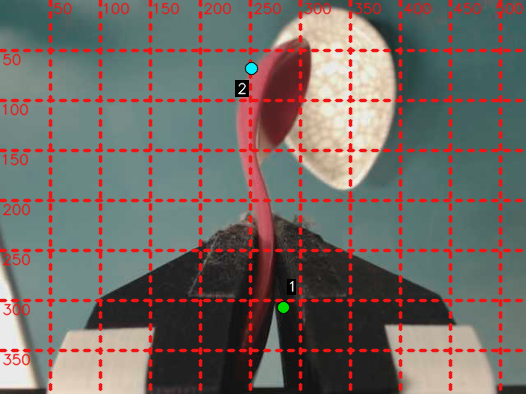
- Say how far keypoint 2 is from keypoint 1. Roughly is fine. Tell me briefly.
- Estimated: 0.20 metres.
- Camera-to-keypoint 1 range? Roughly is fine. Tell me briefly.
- Looks like 0.12 metres.
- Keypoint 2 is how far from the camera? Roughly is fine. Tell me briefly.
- Estimated at 0.30 metres.
